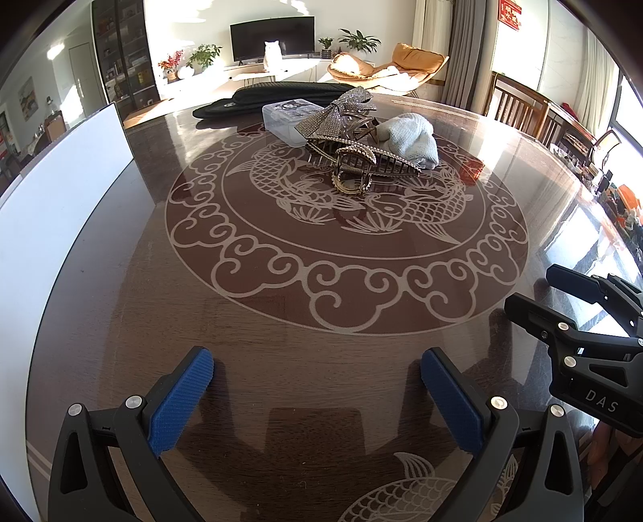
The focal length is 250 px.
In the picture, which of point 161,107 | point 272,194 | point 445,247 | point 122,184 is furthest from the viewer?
point 161,107

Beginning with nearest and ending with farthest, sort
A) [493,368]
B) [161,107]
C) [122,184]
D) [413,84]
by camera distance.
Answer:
[493,368] < [122,184] < [413,84] < [161,107]

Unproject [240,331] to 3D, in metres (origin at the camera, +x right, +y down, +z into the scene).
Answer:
(-0.039, 0.028, 0.124)

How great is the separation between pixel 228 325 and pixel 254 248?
5.4 cm

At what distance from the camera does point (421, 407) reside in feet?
0.329

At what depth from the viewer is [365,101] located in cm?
20.3

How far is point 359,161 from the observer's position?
0.176 metres

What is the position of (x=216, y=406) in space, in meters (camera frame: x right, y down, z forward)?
(-0.047, 0.061, 0.101)

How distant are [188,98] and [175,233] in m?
2.820

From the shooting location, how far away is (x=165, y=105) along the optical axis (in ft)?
5.835

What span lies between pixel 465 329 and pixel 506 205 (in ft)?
0.565

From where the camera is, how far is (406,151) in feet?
0.665

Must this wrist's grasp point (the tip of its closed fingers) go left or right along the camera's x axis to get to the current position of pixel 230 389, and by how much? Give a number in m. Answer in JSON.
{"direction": "left", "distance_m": 0.040}

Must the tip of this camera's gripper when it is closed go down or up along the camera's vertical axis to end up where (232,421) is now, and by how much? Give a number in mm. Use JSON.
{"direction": "down", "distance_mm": 32}

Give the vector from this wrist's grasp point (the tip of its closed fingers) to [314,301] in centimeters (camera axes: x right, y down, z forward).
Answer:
(0.0, -2.3, 0.4)

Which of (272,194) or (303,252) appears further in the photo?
(272,194)

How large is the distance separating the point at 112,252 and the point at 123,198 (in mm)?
91

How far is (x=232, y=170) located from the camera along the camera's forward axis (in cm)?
21.4

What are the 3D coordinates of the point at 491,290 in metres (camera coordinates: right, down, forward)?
(0.119, 0.008, 0.137)

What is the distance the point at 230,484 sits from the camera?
0.079 m

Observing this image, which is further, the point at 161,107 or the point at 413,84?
the point at 161,107

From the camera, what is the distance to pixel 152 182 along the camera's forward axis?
216 mm

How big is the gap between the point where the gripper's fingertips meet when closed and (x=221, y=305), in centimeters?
5.6

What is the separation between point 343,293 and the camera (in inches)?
5.40

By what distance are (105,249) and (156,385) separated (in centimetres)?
17.0

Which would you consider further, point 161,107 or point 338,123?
point 161,107

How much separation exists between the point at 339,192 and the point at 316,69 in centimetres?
270.6
